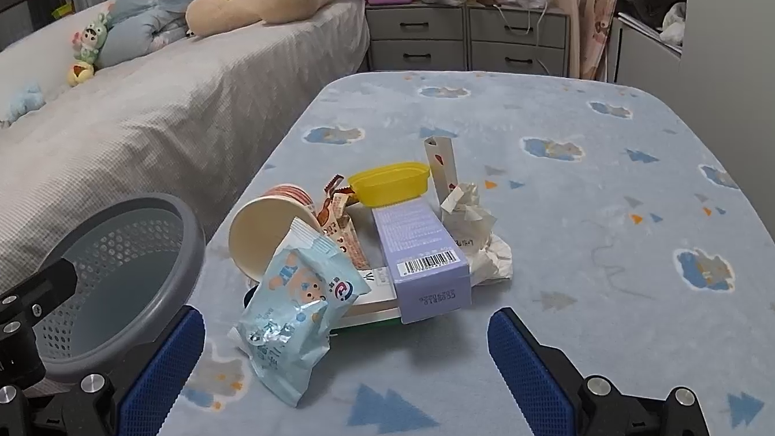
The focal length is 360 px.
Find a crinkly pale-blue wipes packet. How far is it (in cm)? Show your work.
Location: (309, 286)
Opposite edges: (257, 288), (329, 334)
Apparent span = √((329 - 257)² + (334 - 288)²) = 85 px
Actual span ≈ 5.3 cm
Depth = focal length · actual span / apparent span = 360 · 5.3 / 85 = 22.4 cm
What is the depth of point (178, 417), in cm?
20.3
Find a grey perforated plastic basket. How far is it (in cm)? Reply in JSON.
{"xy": [136, 255], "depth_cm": 45.0}
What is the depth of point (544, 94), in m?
0.520
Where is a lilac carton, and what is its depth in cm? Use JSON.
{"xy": [428, 268], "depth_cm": 19.3}
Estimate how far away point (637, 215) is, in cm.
28.0
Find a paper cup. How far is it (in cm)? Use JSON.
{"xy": [261, 223], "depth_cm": 25.3}
